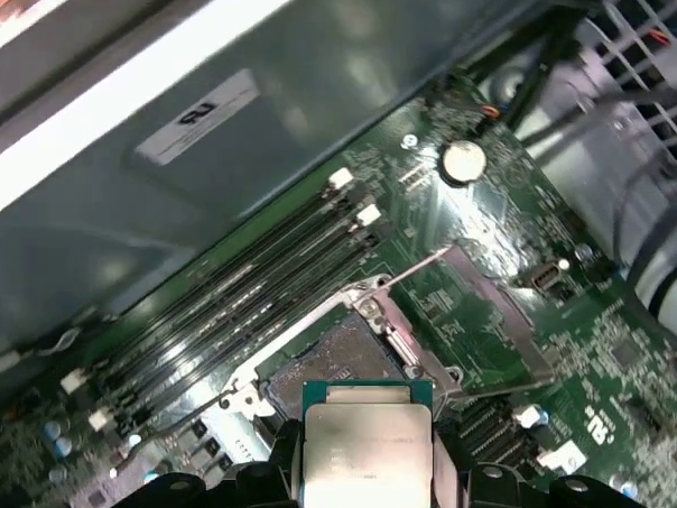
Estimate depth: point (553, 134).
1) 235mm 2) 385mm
1
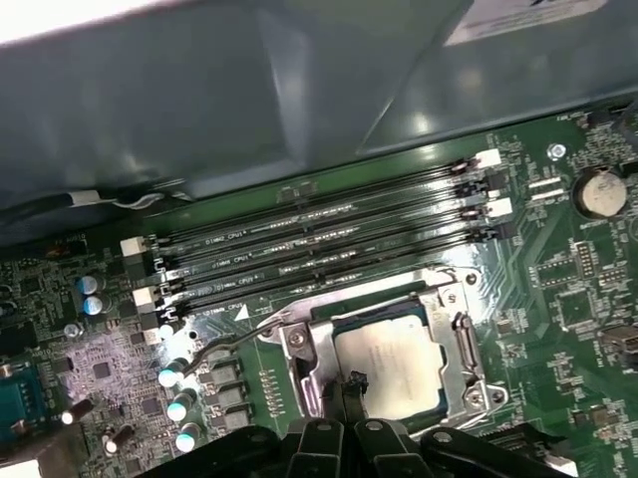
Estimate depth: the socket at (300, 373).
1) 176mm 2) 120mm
1
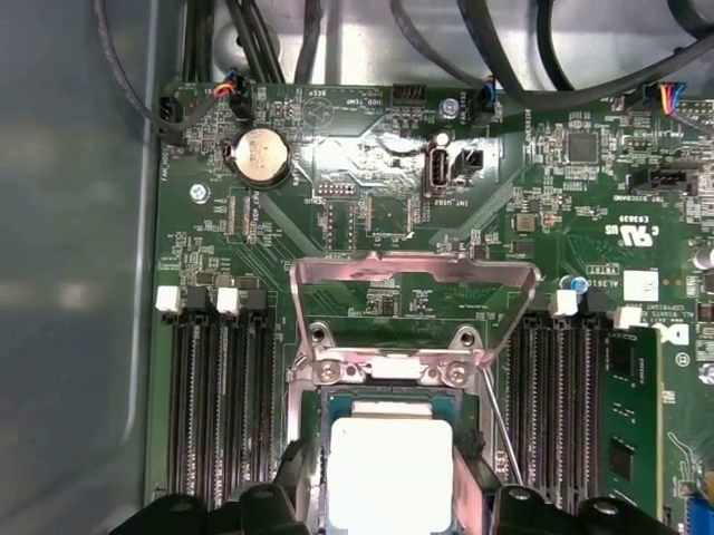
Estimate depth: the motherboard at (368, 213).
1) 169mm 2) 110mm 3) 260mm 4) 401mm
1
